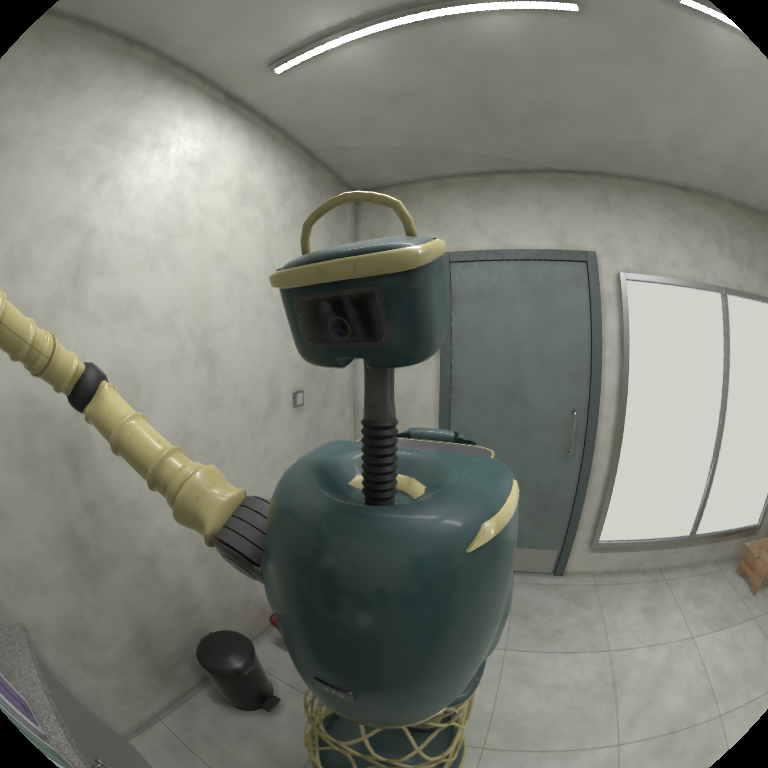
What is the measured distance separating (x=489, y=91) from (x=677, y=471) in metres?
2.367

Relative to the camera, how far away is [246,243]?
1125 mm

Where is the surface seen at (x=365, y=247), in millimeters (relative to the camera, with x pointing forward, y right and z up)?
(231, -15, 112)

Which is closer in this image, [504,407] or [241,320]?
[241,320]

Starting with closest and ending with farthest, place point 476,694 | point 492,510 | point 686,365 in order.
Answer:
point 492,510 < point 476,694 < point 686,365

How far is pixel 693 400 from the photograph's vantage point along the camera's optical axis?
1167 mm

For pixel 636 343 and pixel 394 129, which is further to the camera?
pixel 636 343

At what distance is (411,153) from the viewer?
1.443m

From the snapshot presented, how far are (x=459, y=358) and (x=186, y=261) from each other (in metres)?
1.490

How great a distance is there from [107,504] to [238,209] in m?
1.227

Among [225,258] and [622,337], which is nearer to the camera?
[225,258]

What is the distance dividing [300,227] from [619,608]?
2932 mm

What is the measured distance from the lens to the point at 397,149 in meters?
1.406

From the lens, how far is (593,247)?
4.514ft

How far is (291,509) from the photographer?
0.291 meters

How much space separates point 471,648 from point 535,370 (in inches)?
62.16

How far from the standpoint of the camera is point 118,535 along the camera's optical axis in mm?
622

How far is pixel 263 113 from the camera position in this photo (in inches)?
38.93

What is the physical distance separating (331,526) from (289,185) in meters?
1.643

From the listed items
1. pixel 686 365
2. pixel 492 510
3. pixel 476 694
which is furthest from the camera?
pixel 686 365

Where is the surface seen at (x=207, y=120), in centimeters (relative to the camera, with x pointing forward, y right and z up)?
(76.2, -73.2, 109.2)

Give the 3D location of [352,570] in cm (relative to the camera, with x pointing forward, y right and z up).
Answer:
(23.7, -2.8, -16.8)

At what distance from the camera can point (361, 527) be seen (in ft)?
0.838
